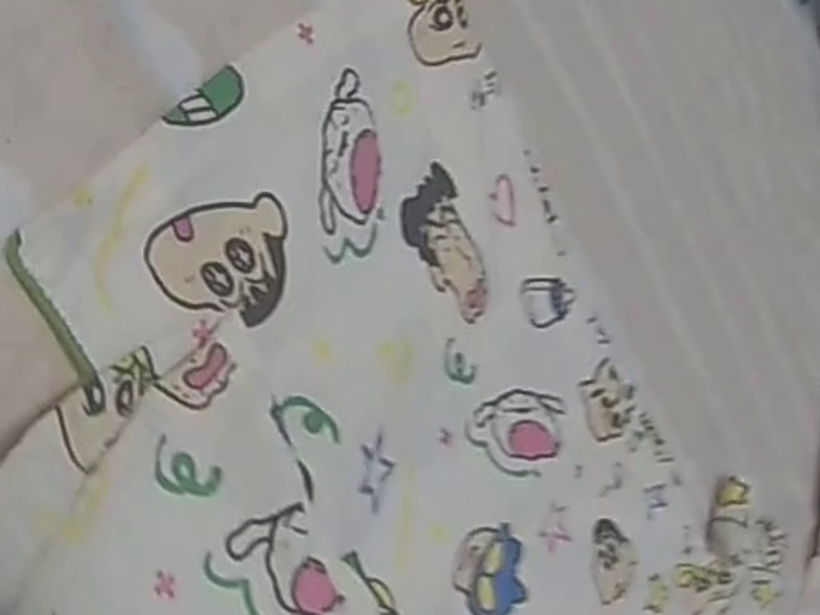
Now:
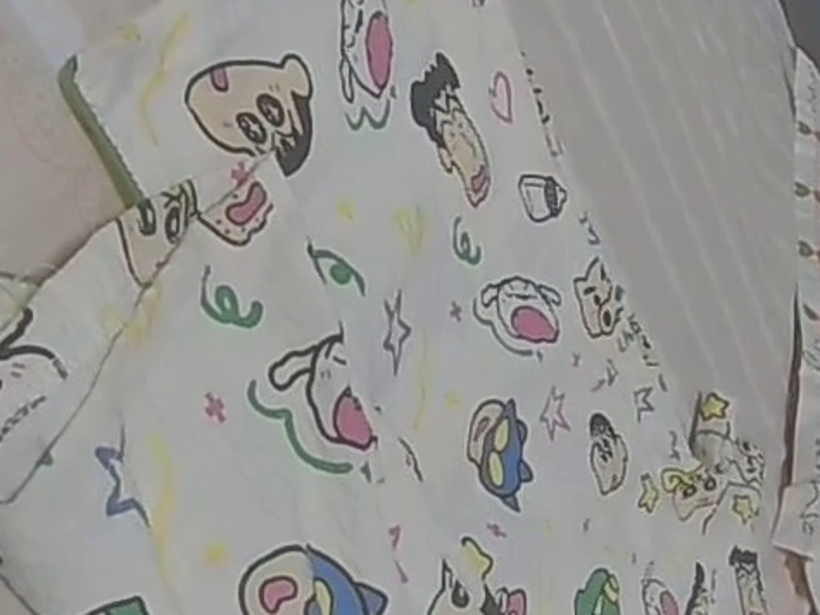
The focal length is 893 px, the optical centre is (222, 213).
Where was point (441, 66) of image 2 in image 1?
[436, 177]
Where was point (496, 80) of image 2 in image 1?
[498, 183]
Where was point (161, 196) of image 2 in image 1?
[110, 369]
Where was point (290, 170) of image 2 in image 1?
[257, 321]
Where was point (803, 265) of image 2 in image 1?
out of view
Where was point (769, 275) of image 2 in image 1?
[800, 337]
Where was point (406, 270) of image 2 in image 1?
[389, 404]
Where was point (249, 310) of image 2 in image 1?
[207, 476]
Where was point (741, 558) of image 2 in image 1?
out of view
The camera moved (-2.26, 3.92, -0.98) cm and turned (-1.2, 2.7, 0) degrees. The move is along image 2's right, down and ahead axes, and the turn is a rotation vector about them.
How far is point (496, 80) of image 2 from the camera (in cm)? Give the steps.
Same point in image 1: (498, 183)
Lens distortion: too large to triangulate
Depth by eye ≈ 38.6 cm
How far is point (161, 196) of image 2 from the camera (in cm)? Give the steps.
Same point in image 1: (110, 369)
Lens distortion: small
Without the rotation = (110, 369) rotated by (1.2, -2.7, 0) degrees = (67, 351)
Parallax in y = 351 − 196 = 155 px
Pixels from centre = 351 − 213 = 138 px
Depth = (focal length × move down − pixels from centre × move ahead) ÷ parallax = (893 × 3.92 − 138 × (-0.98)) ÷ 155 = (3500.56 − (-135.24)) ÷ 155 = 3635.8 ÷ 155 = 23.5 cm
